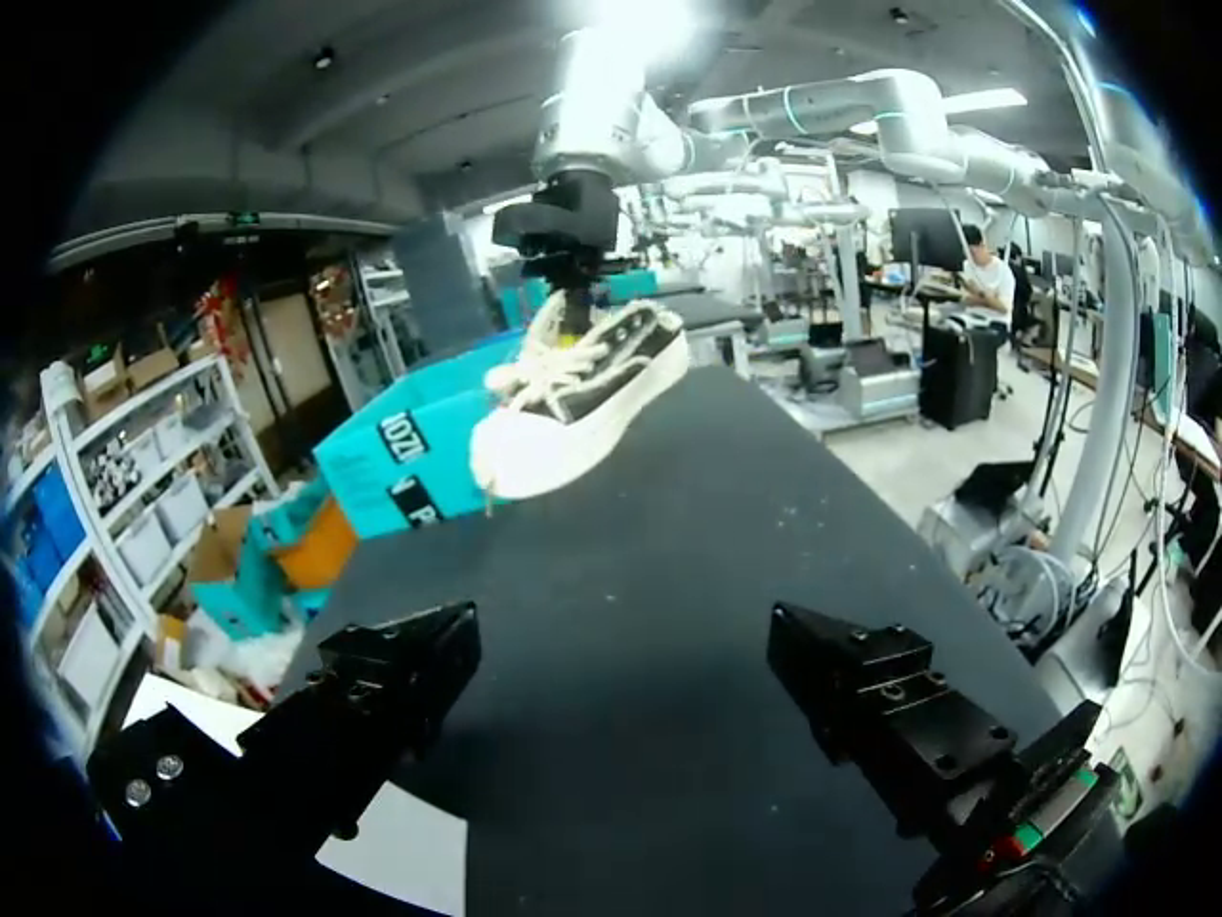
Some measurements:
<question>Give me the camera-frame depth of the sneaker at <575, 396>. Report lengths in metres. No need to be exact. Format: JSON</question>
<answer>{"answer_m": 0.28}</answer>
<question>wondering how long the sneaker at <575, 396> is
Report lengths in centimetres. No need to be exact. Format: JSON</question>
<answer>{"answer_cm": 19}</answer>
